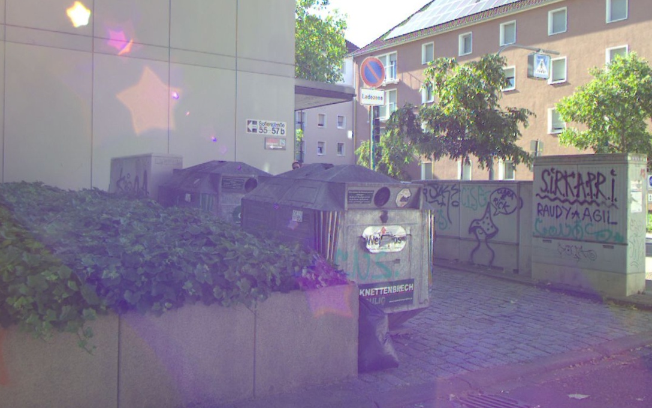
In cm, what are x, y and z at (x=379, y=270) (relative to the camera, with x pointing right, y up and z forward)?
(49, -61, 572)

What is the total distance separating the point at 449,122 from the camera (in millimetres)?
17734

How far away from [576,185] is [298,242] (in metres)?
5.49

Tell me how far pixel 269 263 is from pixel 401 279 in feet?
6.41

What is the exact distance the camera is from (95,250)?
3.99m

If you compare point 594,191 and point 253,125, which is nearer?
point 594,191

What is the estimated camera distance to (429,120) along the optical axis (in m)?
17.3

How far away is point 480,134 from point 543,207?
26.8ft

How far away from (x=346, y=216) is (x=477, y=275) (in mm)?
4998

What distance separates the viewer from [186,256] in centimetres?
400

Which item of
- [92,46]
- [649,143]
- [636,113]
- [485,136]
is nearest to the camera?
[92,46]

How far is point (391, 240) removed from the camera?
229 inches

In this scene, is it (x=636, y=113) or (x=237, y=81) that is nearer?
(x=237, y=81)

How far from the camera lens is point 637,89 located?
2361 centimetres

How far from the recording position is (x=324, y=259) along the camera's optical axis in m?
5.09

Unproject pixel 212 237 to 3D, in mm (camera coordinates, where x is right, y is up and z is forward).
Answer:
(-884, -251, 4492)

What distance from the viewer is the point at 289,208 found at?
18.2 feet

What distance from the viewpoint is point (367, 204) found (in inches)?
222

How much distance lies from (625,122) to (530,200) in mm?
19177

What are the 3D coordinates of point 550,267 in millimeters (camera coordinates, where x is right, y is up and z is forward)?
(3324, -904, 9365)

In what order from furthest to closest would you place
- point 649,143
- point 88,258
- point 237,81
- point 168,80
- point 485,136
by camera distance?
1. point 649,143
2. point 485,136
3. point 237,81
4. point 168,80
5. point 88,258

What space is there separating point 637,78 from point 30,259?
80.8 ft

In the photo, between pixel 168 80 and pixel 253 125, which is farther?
pixel 253 125
